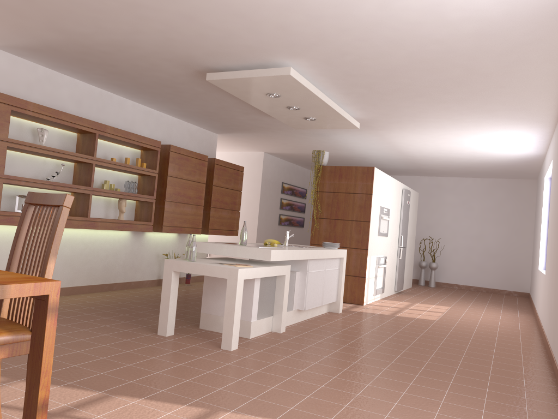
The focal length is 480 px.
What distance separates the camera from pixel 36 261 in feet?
6.89

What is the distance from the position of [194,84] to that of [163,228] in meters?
2.10

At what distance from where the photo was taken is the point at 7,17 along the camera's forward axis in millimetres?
3914

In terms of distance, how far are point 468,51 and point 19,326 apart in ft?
11.7

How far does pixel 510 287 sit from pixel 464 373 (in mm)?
7472

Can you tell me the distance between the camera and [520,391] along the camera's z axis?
3381 millimetres

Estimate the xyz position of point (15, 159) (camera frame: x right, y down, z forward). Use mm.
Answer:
(-2657, -508, 4873)

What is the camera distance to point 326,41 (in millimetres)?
3833

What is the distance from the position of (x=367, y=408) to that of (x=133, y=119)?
4965 millimetres

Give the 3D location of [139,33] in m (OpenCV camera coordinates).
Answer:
(-1.15, -1.46, 4.00)

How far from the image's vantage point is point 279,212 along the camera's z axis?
10.6 metres

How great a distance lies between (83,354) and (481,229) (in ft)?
30.7

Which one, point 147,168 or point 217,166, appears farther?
point 217,166

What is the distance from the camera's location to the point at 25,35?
4.27 meters

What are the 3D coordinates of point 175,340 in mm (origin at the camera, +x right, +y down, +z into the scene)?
(-853, 1078, 3993)

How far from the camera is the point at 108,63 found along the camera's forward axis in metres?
4.88

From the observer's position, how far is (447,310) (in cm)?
720

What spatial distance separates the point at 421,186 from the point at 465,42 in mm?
7947

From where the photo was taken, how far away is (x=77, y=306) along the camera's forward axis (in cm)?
502

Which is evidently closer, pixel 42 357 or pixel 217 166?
pixel 42 357

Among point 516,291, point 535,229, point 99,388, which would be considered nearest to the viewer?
point 99,388

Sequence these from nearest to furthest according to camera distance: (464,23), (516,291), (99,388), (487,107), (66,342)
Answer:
(99,388)
(464,23)
(66,342)
(487,107)
(516,291)

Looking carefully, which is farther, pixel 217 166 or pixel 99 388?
pixel 217 166
